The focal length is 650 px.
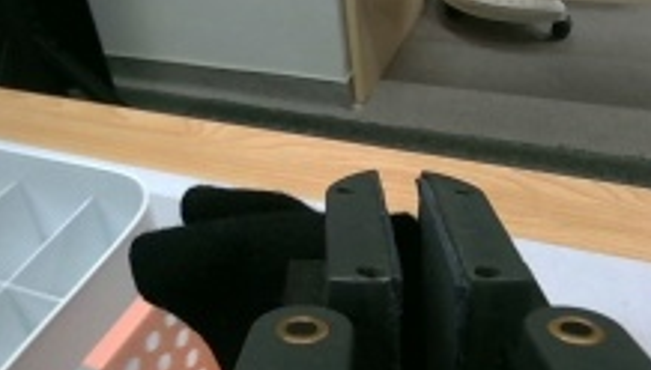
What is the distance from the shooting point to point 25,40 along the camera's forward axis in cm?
149.6

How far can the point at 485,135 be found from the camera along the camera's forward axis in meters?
1.49

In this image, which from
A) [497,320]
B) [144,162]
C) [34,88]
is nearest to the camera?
[497,320]

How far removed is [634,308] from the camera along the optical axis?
0.35m

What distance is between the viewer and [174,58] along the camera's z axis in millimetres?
1778

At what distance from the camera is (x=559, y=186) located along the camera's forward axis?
1.536 feet

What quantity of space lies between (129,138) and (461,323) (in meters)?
0.54

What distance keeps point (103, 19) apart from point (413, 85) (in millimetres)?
856

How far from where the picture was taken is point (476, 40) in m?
1.84

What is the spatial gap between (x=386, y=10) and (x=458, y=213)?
1.68 m

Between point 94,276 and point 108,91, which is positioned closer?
point 94,276

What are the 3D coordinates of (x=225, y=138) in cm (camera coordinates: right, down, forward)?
(-8.6, -4.0, 56.4)

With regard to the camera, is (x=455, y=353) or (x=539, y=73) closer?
(x=455, y=353)

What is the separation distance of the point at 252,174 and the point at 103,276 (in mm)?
211

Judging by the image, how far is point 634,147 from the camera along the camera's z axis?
1398 millimetres

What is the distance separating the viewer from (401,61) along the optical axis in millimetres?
1798

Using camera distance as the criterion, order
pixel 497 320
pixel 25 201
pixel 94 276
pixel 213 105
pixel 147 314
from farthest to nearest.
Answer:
pixel 213 105, pixel 25 201, pixel 94 276, pixel 147 314, pixel 497 320

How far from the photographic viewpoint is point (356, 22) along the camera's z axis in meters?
1.53

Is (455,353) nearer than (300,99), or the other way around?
(455,353)

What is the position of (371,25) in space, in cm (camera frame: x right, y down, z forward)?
(11.6, -39.7, 161.3)

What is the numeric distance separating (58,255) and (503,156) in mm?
1185

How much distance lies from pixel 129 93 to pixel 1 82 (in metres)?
0.37

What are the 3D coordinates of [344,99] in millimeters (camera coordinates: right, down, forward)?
(50, -215, 1646)
